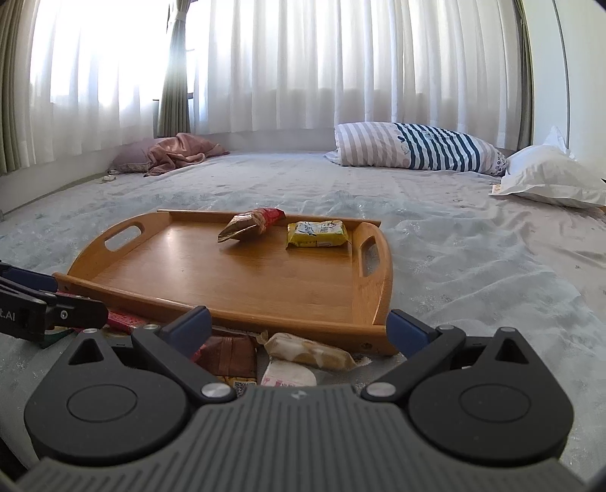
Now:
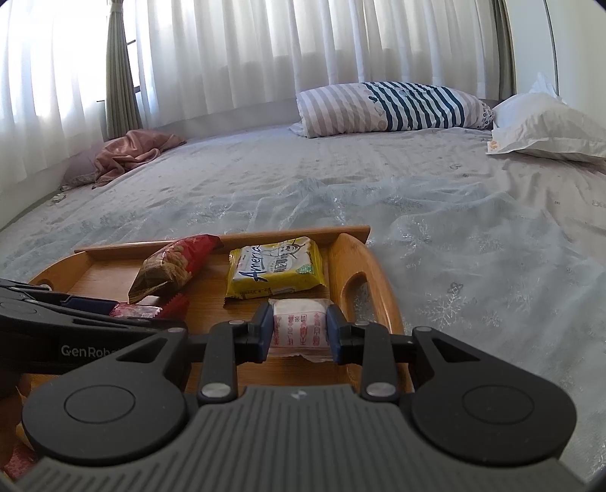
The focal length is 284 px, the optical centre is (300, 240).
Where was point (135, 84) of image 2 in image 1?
[189, 91]
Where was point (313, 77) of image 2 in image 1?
[351, 112]
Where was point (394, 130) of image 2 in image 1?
[416, 168]
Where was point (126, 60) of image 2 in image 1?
[184, 67]
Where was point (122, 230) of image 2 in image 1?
[194, 206]
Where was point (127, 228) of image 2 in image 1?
[198, 205]
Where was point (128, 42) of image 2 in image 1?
[187, 50]
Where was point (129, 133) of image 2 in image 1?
[179, 135]
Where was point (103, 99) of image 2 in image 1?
[158, 99]
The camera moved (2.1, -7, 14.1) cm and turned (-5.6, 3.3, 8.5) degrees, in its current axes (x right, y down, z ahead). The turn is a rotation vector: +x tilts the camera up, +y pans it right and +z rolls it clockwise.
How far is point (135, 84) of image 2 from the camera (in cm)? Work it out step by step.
Same point in image 1: (189, 91)
Lens distortion: too large to triangulate
Depth by eye ≈ 133.6 cm
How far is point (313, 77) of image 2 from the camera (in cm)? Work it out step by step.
Same point in image 1: (351, 112)
Lens distortion: too large to triangulate
Depth by eye ≈ 134.0 cm
